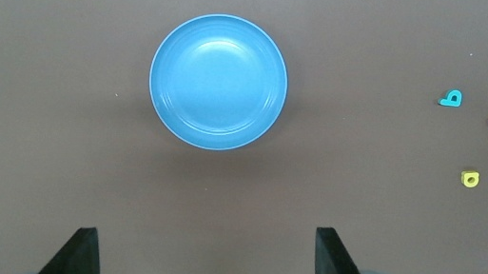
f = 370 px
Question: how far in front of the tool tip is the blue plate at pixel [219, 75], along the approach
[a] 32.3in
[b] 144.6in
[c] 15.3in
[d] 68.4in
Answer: [c]

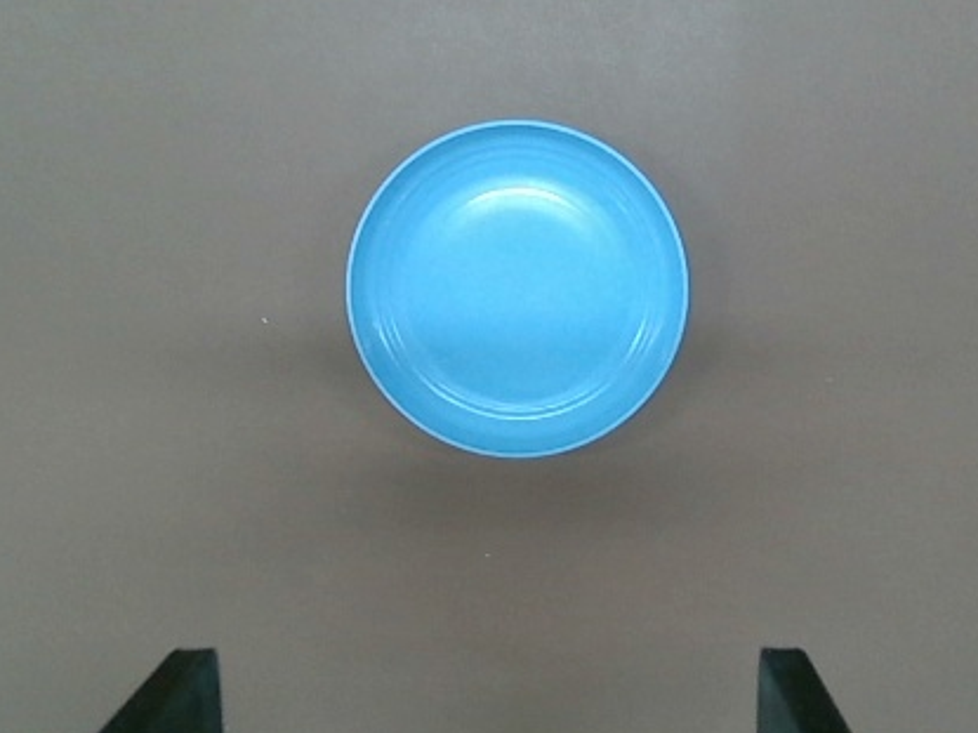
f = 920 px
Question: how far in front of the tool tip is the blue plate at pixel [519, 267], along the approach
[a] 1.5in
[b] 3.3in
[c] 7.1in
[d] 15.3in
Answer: [d]

